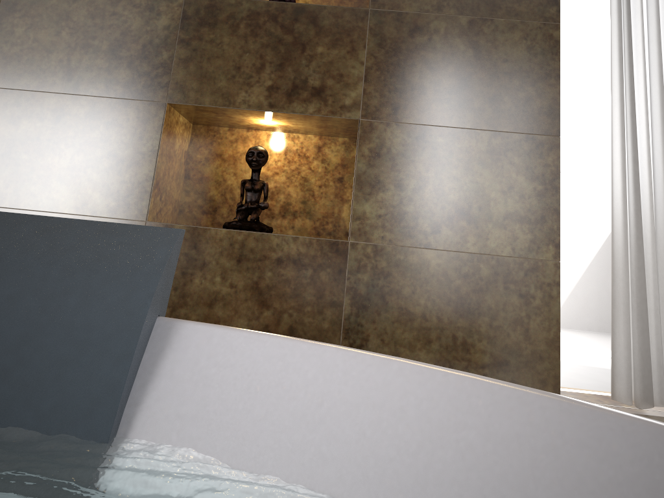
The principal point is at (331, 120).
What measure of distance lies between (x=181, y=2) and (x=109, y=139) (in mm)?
478

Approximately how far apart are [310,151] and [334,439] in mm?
1380

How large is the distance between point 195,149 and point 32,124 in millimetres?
509

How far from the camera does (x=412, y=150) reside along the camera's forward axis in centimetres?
164

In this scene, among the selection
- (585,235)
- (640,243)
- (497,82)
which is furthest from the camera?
(585,235)

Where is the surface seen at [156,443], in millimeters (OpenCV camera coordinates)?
(-200, 369, 640)

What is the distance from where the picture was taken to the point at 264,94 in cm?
170

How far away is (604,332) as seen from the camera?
3812 millimetres

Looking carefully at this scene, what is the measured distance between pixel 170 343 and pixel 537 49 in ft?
4.53

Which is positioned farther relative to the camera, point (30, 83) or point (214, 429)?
point (30, 83)

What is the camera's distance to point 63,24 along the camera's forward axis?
69.5 inches

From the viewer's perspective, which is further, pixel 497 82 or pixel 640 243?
pixel 497 82

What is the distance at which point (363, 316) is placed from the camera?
1.54 metres

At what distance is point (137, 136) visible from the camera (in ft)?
5.49

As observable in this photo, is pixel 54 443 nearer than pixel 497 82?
Yes

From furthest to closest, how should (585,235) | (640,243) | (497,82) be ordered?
1. (585,235)
2. (497,82)
3. (640,243)

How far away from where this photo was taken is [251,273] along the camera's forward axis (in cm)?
157

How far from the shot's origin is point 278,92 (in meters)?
1.70

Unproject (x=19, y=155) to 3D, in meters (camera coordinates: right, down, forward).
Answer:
(-0.93, 0.10, 1.67)

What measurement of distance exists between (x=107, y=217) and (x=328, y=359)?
1.16 metres

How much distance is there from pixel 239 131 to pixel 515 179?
93 cm

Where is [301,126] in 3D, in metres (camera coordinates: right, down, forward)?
(-0.10, 0.02, 1.84)

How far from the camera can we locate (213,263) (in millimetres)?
1582
